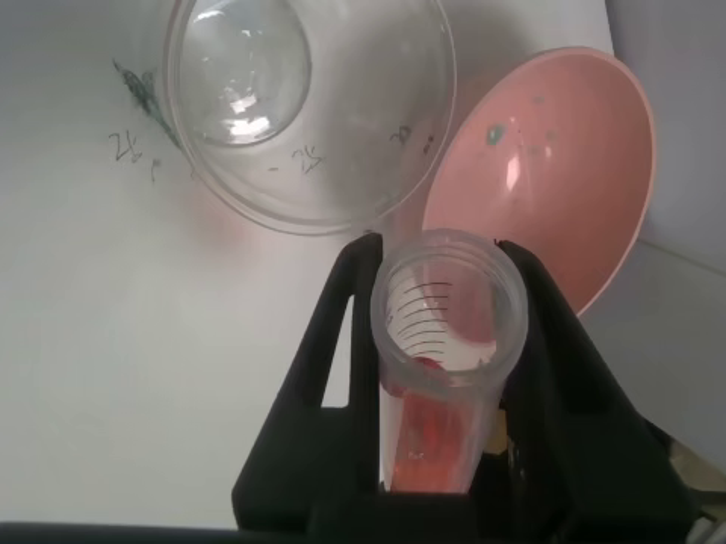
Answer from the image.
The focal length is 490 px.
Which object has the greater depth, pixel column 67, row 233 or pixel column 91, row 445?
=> pixel column 91, row 445
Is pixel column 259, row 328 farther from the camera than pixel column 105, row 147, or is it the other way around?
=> pixel column 259, row 328
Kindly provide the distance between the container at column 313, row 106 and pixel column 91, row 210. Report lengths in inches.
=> 4.2
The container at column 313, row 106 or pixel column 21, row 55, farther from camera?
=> container at column 313, row 106
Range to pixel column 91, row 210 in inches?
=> 8.4
